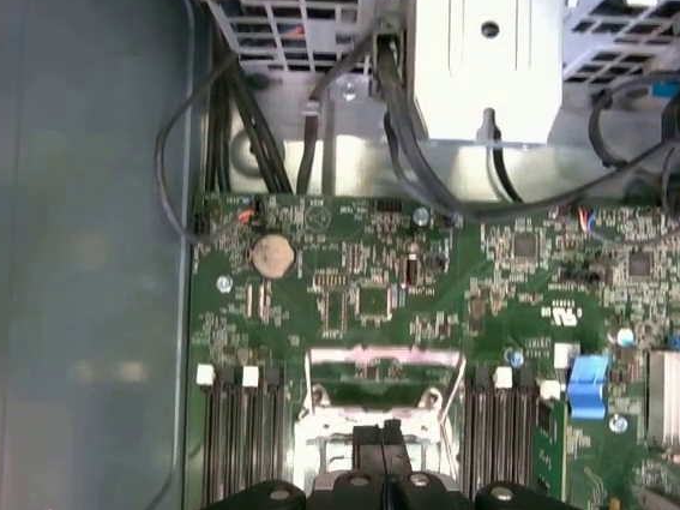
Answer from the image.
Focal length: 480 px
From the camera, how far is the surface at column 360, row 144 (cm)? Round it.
25 cm

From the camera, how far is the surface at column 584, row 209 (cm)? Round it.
21 cm

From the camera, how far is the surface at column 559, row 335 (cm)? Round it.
23 cm

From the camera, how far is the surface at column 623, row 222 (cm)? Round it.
23 cm

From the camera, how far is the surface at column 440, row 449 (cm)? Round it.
23 cm

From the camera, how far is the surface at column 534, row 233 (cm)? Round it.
23 cm

